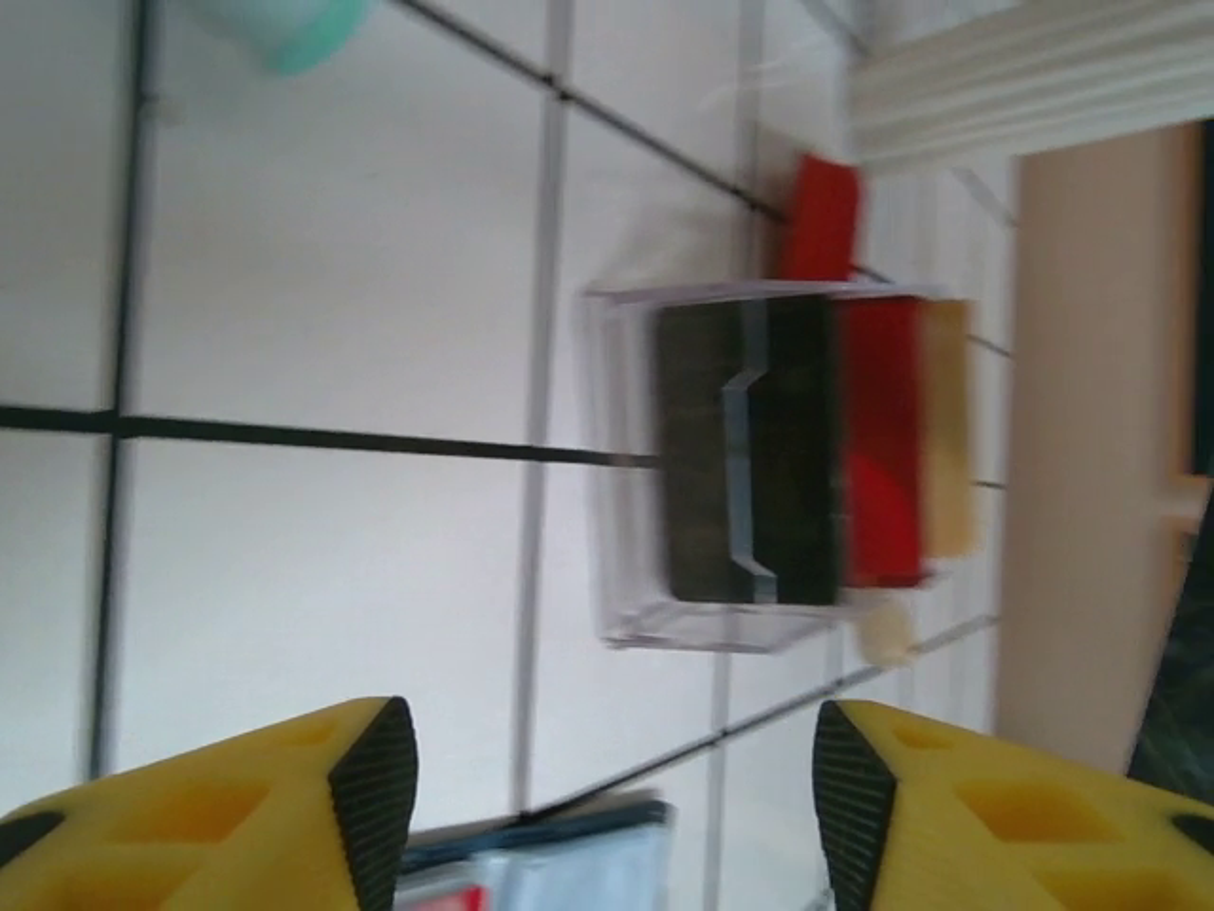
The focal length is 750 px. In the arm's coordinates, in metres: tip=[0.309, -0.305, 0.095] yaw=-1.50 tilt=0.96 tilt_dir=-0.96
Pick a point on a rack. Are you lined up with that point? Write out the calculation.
Rack: pixel (759, 456)
Spot straight below the gripper: (276, 625)
Offset right in the picture ≈ 0.126 m
Offset up in the picture ≈ 0.032 m
Picture right, in the arm's axes = (cos(yaw), sin(yaw)) = (cos(-1.50), sin(-1.50)) = (0.071, -0.997)
Picture up, in the arm's axes = (-sin(yaw), cos(yaw)) = (0.997, 0.071)
Move = offset right × picture right + offset up × picture up = 0.126 × (0.071, -0.997) + 0.032 × (0.997, 0.071) = (0.041, -0.123) m
Target = tip + move = (0.309, -0.305) + (0.041, -0.123) = (0.350, -0.428) m
Distance to move = √(0.041² + (-0.123)²) = 0.130 m
Lined up (within 0.02 m)? 0.130 ≥ 0.02, so no
